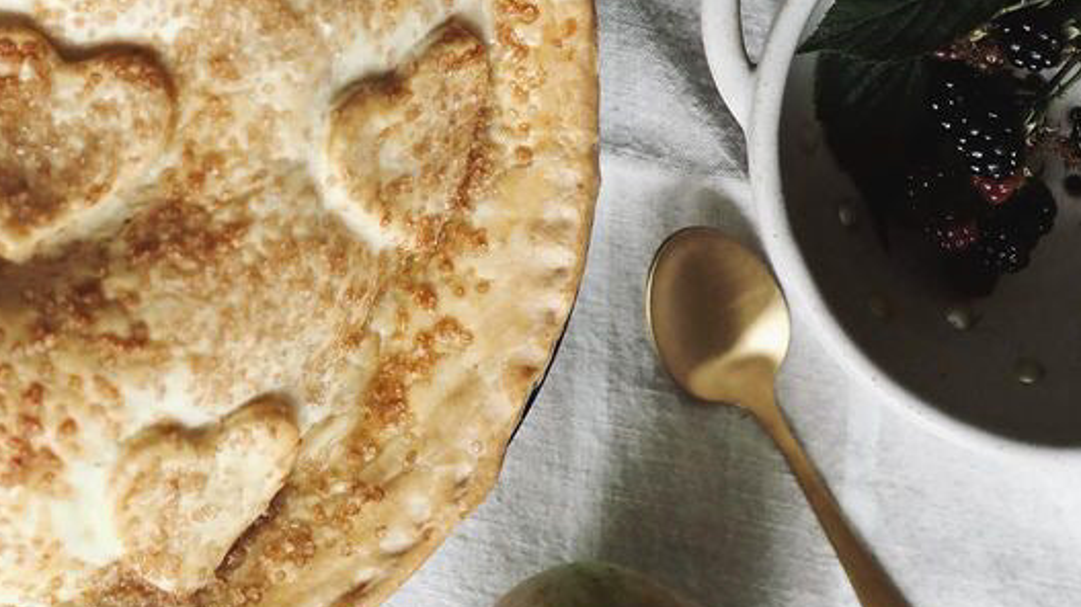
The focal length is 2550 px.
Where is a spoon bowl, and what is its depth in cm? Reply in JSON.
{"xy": [714, 314], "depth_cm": 58.7}
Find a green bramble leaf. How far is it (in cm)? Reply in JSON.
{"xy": [917, 5], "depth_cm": 51.3}
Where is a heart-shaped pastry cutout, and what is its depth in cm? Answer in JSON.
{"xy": [46, 132], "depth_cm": 51.7}
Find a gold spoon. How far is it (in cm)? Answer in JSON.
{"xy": [739, 370], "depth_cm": 59.0}
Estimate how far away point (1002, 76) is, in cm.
53.1
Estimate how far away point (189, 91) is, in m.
0.53
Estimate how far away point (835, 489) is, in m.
0.60
